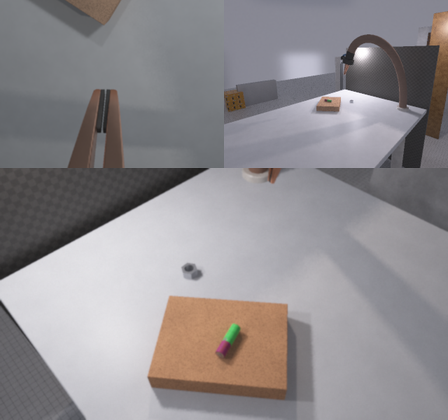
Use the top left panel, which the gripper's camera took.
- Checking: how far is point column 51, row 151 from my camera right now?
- Close to 56.3 centimetres.
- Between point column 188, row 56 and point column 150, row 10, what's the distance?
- The distance is about 10.4 centimetres.
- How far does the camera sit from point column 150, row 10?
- The camera is 37.2 centimetres from point column 150, row 10.
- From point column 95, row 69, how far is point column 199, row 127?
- The distance is about 23.5 centimetres.
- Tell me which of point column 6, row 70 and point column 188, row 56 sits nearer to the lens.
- Closer: point column 188, row 56
